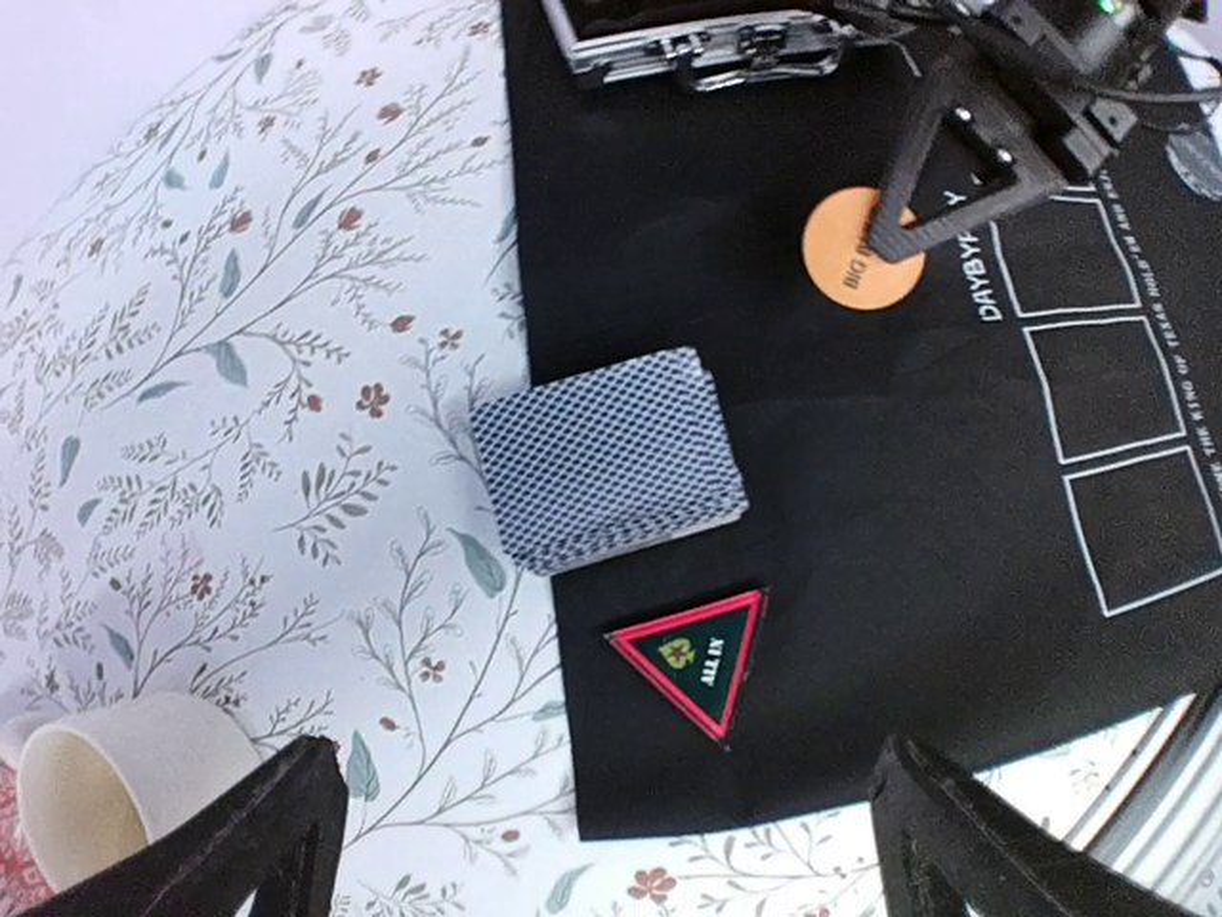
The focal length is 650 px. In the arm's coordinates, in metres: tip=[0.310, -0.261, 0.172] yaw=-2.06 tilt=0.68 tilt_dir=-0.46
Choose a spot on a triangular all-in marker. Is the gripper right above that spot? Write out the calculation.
Triangular all-in marker: at (692, 658)
Spot straight below the gripper: (620, 671)
Gap right in the image ≈ 0.029 m
Gap up in the image ≈ 0.005 m
Image right, in the arm's axes = (cos(yaw), sin(yaw)) = (cos(-2.06), sin(-2.06)) = (-0.470, -0.883)
Image up, in the arm's axes = (-sin(yaw), cos(yaw)) = (0.883, -0.470)
Move = gap right * image right + gap up * image up = 0.029 * (-0.470, -0.883) + 0.005 * (0.883, -0.470) = (-0.009, -0.028) m
Target = tip + move = (0.310, -0.261) + (-0.009, -0.028) = (0.301, -0.289) m
Length of the move = sqrt((-0.009)^2 + (-0.028)^2) = 0.029 m
Lined up (within 0.02 m)? 0.029 >= 0.02, so no
